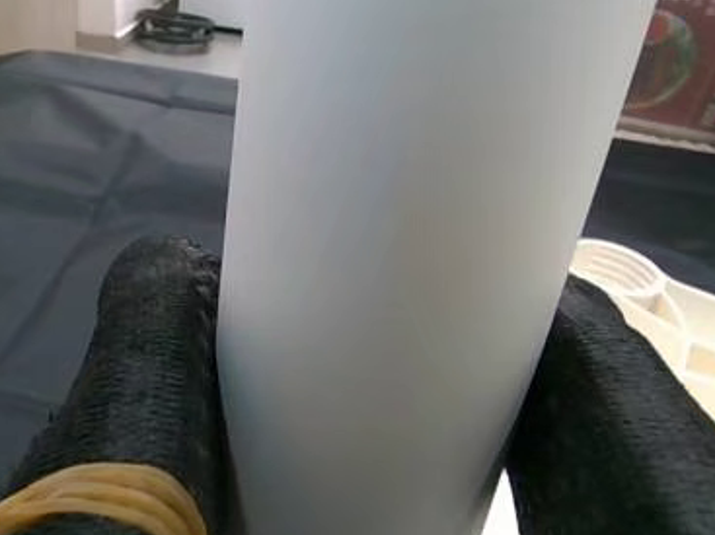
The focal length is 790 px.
Input: i need the depth for the surface at column 406, row 335
In mm, please. Roughly is fine.
Output: Around 66 millimetres
Input: Find the distance between the surface at column 466, row 304 and the surface at column 636, row 281. In mm, please. Roughly is fine.
Output: Around 376 millimetres
Input: Under 300 millimetres from the camera, the surface at column 636, row 281?
Output: No
Input: Between the surface at column 51, row 263 and the surface at column 406, row 335, how far is it, in mm? Roughly is fine.
Output: Around 370 millimetres
